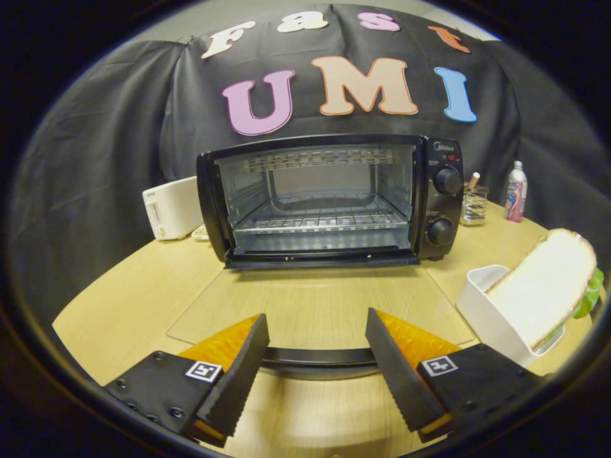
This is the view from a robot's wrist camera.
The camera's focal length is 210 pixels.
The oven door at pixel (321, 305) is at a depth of 22.4cm.
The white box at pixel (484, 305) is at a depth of 12.9cm.
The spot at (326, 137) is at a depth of 22.2cm.
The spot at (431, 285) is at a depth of 22.7cm.
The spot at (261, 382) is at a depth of 12.9cm.
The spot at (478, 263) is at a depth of 24.9cm.
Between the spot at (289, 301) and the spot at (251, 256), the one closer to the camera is the spot at (289, 301).
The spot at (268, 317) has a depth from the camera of 21.3cm.
